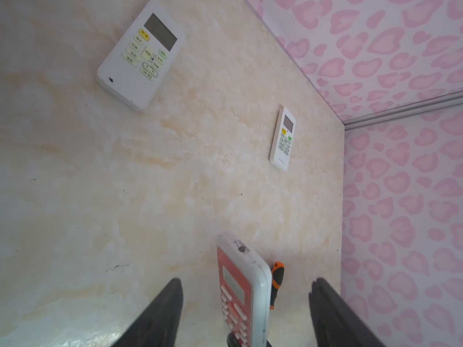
Best lateral move for the gripper to clear the white remote control at pixel (x=280, y=153): left.
The vertical direction in the picture that takes the white remote control at pixel (x=280, y=153) to the orange-and-black-handled screwdriver at pixel (x=278, y=269) is down.
From the orange-and-black-handled screwdriver at pixel (x=278, y=269), the jaws are off to the left as seen in the photo.
